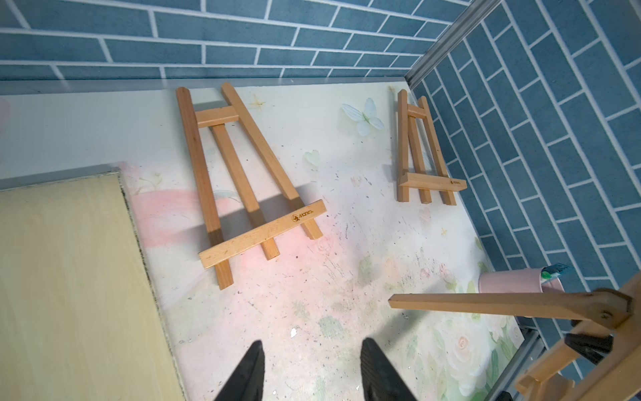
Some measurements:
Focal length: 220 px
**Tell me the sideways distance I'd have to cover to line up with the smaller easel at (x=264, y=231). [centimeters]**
That's 6.8 centimeters to the left.

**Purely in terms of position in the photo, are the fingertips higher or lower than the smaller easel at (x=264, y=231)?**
In the photo, the fingertips appear lower than the smaller easel at (x=264, y=231).

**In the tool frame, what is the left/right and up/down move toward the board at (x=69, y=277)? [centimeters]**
It's 26.4 centimeters to the left and 7.8 centimeters down in the gripper's frame.

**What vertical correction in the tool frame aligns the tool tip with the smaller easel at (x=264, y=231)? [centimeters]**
Go 7.4 centimeters down.

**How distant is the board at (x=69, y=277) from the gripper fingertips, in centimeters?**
Around 30.3 centimeters, I'd say.

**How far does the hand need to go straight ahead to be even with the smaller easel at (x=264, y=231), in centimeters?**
20.7 centimeters.

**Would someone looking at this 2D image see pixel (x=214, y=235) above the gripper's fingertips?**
Yes.

